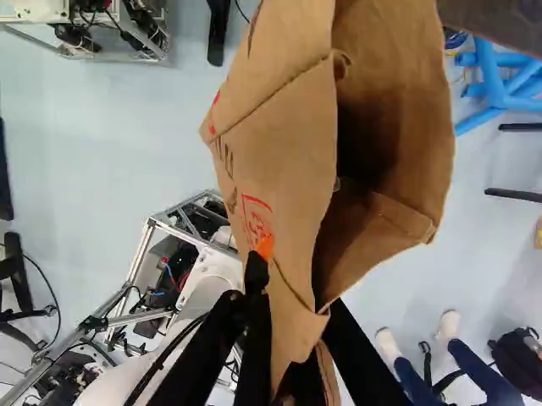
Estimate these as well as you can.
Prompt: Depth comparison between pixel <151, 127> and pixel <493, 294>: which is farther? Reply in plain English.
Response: Pixel <493, 294> is the farther one.

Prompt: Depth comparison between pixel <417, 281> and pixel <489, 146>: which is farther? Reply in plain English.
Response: Pixel <417, 281> is the farther one.

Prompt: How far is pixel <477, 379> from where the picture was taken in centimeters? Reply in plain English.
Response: I'd say 105.7 centimeters.

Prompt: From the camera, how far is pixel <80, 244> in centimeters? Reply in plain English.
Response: It's roughly 121.5 centimeters from the lens.

